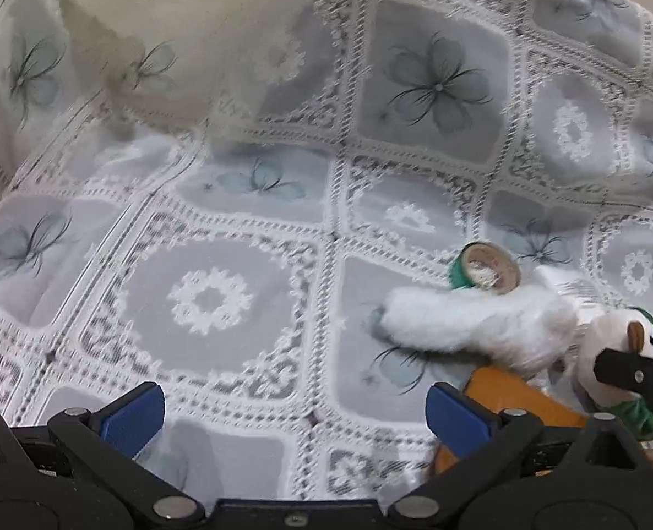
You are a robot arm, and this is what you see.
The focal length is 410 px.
Which is closer to the camera if you compare the spot at (x=492, y=329) and the cream pillow located at (x=195, y=14)?

spot at (x=492, y=329)

Distance of the spot at (x=554, y=162) from camera < 100 mm? Write 1 for yes and 0 for no.

0

Report the depth value at the spot at (x=607, y=257). Give it in millimetres. Leave out the unit.

328

Checking: how far is the spot at (x=545, y=362) from my camera right now? Give it in millimetres. Leave out the unit.

186

From where this photo was taken, how far away is the spot at (x=193, y=27)? Give it in millimetres. Leave out the unit.

257

Give the depth of the spot at (x=565, y=89) relative to the camera. Give it in millimetres. Leave out the unit.

263

